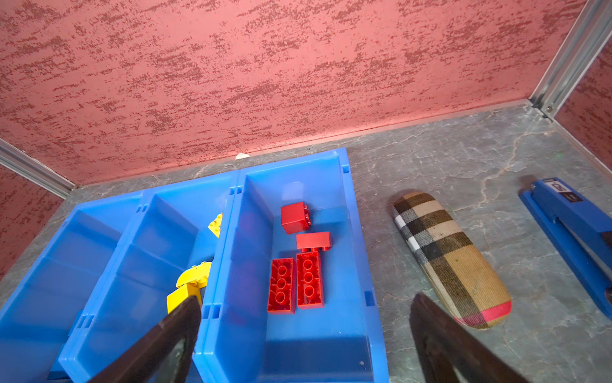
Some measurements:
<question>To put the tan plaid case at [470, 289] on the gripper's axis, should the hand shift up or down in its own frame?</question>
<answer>Down.</answer>
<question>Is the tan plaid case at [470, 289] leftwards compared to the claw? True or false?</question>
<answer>False.</answer>
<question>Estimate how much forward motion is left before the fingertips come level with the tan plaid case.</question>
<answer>3.7 in.</answer>
